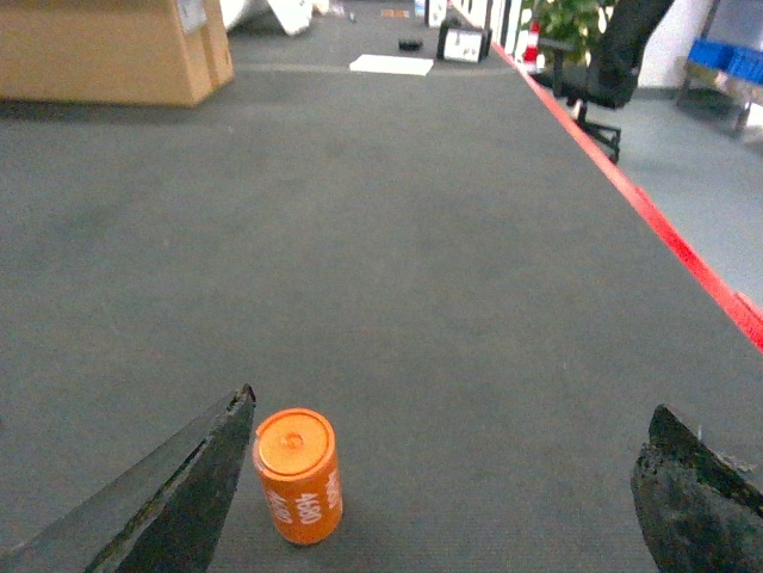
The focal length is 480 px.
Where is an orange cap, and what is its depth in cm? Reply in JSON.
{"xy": [299, 476], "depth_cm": 24.6}
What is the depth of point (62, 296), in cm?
48.8
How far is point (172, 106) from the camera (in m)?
0.999
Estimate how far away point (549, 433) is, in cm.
36.7
